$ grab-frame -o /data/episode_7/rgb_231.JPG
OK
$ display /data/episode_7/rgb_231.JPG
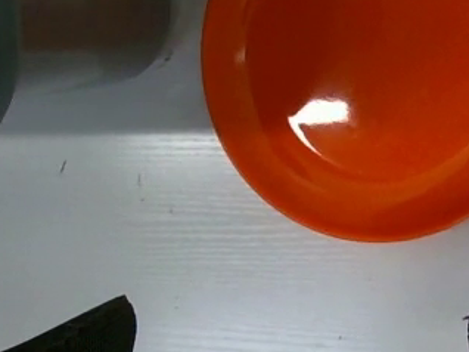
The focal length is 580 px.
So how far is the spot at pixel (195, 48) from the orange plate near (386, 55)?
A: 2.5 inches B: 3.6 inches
B
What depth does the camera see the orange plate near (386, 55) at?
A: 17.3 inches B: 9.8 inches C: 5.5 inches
B
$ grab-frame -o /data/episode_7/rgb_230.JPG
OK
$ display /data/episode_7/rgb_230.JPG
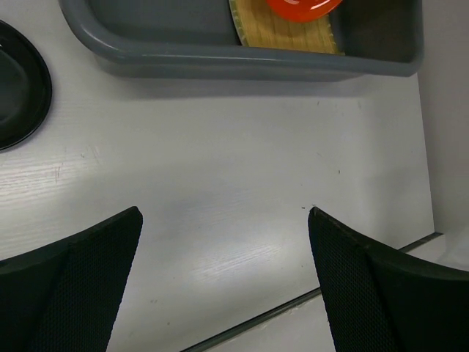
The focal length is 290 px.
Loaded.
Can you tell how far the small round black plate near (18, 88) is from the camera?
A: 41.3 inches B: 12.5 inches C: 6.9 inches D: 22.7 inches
B
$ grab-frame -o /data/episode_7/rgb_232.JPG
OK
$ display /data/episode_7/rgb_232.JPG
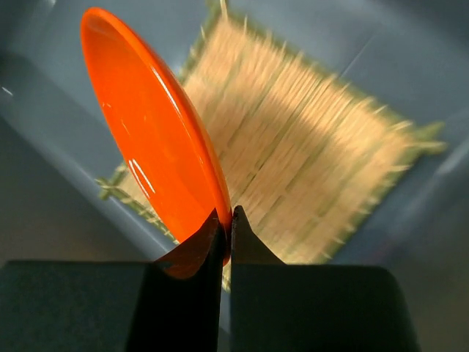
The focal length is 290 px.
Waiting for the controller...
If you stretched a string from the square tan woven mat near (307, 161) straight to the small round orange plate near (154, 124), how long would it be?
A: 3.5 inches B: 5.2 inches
B
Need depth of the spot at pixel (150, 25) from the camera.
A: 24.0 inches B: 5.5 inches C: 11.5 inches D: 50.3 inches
C
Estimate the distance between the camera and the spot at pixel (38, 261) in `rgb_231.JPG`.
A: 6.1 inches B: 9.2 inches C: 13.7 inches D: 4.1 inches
C
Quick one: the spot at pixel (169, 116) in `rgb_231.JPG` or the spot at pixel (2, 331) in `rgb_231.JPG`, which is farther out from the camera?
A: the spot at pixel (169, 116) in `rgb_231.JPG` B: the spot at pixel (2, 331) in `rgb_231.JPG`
B
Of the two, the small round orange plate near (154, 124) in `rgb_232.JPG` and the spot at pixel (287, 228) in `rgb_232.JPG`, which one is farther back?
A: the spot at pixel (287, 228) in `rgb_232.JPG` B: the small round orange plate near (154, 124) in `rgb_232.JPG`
A
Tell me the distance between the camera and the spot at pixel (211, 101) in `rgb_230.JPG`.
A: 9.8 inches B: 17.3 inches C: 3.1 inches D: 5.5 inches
B
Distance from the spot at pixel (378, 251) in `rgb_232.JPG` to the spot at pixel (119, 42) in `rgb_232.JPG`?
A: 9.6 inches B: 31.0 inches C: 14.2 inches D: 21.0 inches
A
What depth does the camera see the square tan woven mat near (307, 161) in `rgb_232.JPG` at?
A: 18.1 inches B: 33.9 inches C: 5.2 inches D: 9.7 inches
D
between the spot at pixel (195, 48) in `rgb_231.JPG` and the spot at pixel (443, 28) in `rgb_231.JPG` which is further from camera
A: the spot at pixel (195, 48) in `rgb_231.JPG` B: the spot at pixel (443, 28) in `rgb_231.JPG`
A
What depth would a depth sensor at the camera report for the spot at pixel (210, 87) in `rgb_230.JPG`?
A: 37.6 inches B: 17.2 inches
B
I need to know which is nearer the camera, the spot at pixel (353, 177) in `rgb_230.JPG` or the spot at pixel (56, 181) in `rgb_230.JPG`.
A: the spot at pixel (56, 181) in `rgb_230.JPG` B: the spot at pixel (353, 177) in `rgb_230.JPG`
A
